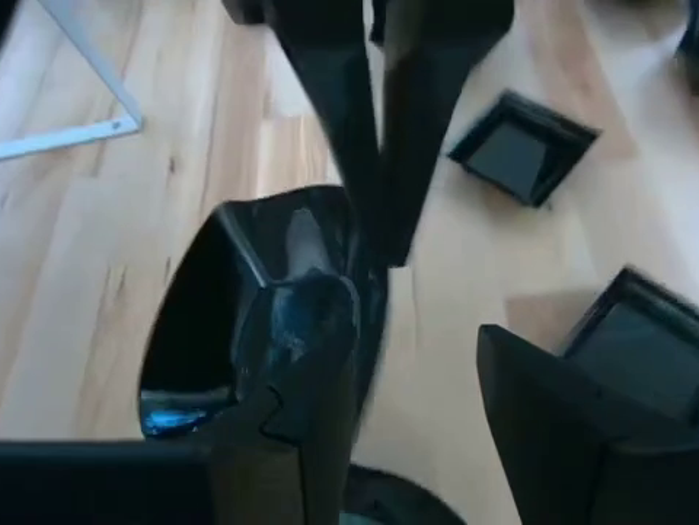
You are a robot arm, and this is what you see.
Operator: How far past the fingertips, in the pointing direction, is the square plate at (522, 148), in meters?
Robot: Close to 0.178 m.
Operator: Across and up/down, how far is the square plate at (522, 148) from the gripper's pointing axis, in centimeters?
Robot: The gripper should go 7.1 cm to the right and 2.8 cm up.
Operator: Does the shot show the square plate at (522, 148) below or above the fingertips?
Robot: In the shot, the square plate at (522, 148) is above the fingertips.
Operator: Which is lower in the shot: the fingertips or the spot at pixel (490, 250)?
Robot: The fingertips are lower in the shot.
